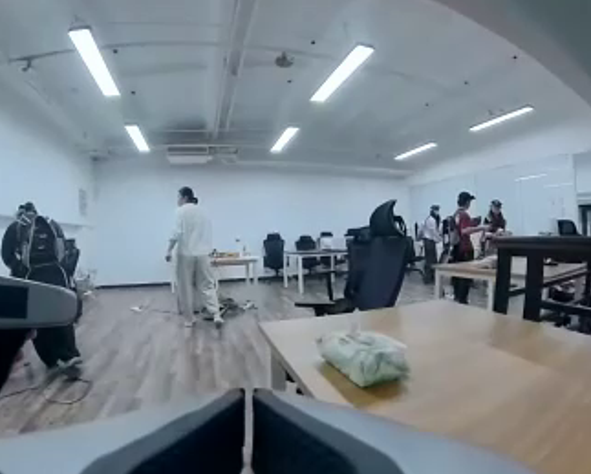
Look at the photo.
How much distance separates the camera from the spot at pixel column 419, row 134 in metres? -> Estimated at 6.17 m.
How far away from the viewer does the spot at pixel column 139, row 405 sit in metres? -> Depth: 1.42 m.
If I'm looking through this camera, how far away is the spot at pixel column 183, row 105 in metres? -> Its depth is about 4.26 m.
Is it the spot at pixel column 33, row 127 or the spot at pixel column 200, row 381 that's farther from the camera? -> That's the spot at pixel column 33, row 127.
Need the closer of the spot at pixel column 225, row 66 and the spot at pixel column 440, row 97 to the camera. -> The spot at pixel column 225, row 66, by the look of it.
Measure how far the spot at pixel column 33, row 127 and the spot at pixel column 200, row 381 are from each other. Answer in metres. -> They're about 4.20 m apart.
